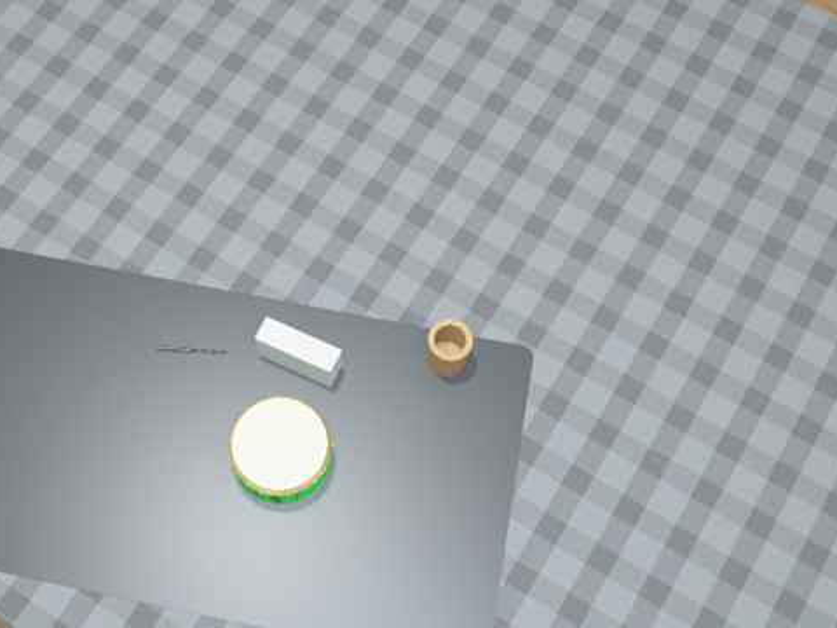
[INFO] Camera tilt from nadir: 24°
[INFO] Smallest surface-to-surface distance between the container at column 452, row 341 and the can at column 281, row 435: 4 in
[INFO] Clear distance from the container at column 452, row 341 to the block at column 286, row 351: 3 in
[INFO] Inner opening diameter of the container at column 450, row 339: 1 in
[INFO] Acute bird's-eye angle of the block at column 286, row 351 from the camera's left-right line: 24°
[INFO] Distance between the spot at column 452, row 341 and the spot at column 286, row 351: 6 in
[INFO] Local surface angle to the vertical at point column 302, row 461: 90°
